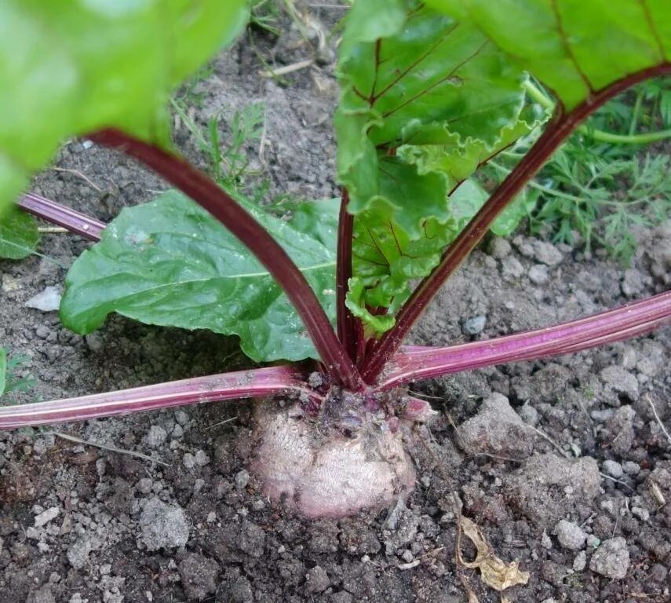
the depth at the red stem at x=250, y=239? It's 42.1 centimetres away.
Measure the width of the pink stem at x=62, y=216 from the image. Probably around 1.0 centimetres.
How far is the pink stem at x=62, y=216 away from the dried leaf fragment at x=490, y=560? Just about 28.0 centimetres.
